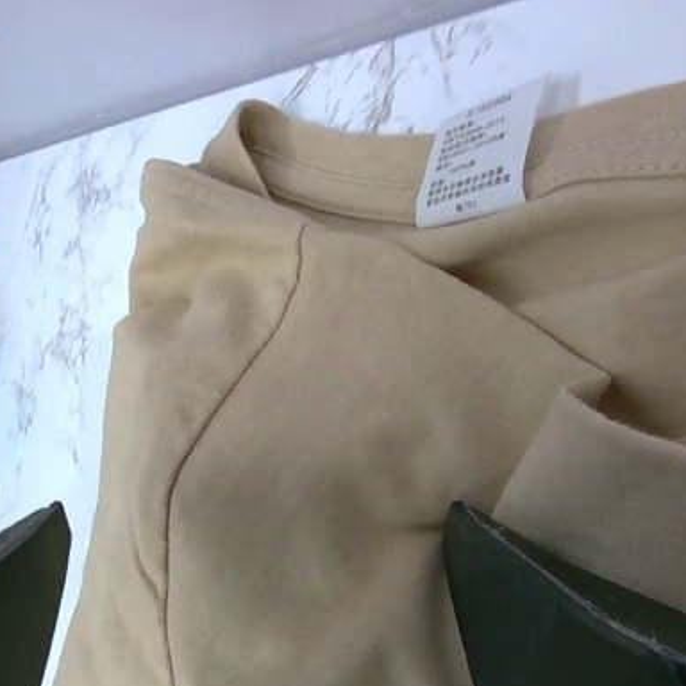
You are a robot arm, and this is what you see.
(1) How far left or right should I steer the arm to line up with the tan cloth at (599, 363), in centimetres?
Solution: 6.4 centimetres right
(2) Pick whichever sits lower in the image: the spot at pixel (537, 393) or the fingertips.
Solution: the fingertips
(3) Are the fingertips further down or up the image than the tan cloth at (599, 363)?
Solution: down
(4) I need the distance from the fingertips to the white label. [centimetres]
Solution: approximately 9.4 centimetres
